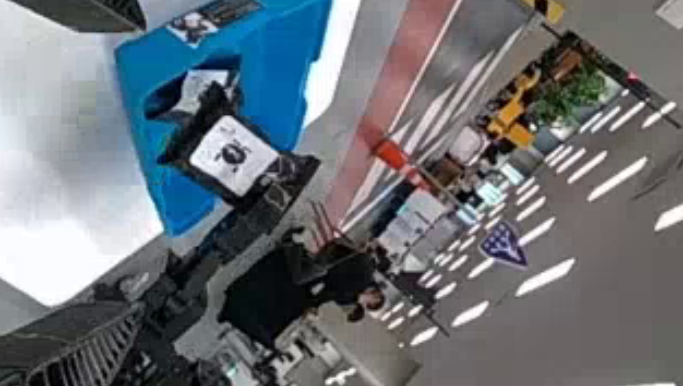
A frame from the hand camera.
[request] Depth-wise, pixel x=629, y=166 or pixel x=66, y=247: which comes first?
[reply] Pixel x=66, y=247
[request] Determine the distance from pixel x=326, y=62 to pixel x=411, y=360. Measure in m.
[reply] About 7.23 meters
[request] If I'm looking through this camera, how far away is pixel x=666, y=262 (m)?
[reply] About 4.19 meters
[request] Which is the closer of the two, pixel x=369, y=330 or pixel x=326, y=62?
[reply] Pixel x=326, y=62
